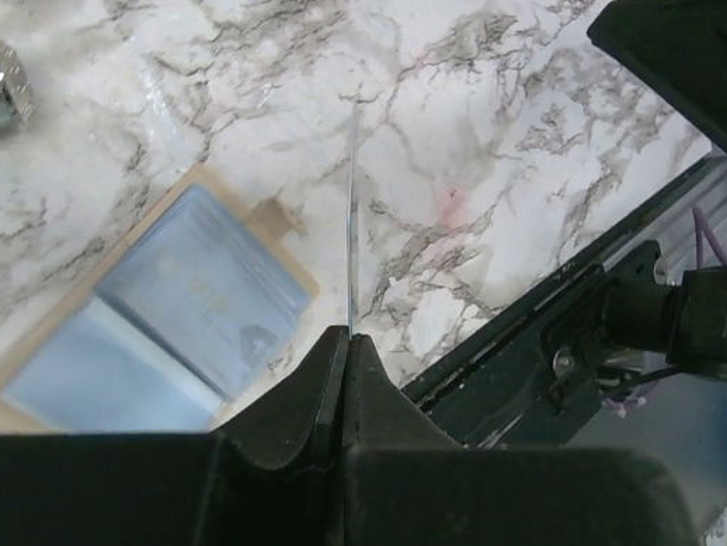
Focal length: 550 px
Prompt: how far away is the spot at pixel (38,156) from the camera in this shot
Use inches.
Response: 9.9in

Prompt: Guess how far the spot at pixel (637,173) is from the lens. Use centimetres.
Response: 54.9cm

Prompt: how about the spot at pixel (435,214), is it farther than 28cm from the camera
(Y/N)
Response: Y

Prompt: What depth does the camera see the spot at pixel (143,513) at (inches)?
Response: 1.2in

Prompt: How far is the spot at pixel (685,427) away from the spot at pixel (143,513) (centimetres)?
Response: 73.6cm

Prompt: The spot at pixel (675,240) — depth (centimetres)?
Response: 59.7cm

